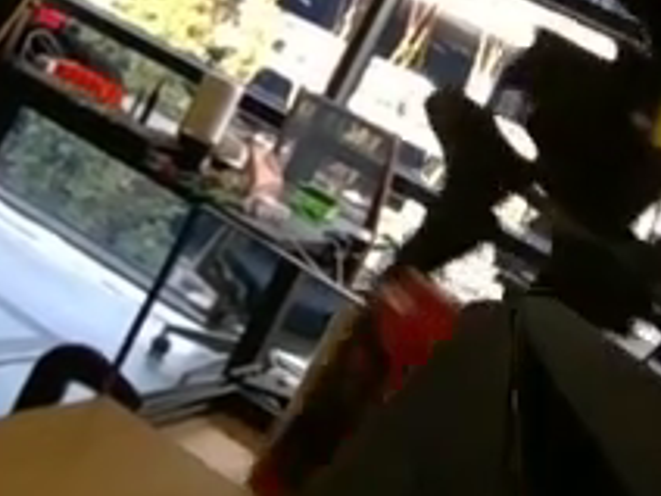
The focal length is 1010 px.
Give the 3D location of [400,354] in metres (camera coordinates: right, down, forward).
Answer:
(0.031, 0.044, 0.434)

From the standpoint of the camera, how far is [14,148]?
3.827 meters

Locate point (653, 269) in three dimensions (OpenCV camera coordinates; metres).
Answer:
(0.132, 0.009, 0.405)

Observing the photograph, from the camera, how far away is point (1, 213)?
3.863 meters

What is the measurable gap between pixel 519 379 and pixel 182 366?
3.503 metres

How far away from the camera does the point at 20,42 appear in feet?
8.613

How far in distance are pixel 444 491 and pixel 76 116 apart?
8.286ft

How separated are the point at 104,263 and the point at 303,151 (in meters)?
0.837

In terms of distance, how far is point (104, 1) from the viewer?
12.388 feet

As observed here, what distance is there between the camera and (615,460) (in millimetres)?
69

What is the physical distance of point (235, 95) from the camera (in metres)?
2.646

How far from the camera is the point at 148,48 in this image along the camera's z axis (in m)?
3.732

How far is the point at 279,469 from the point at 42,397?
0.329 m

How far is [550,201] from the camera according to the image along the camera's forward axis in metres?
0.457

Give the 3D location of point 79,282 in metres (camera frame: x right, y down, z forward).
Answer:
(-0.907, 0.118, 3.795)

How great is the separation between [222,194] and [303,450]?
193.4 centimetres

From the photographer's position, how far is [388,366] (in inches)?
17.12
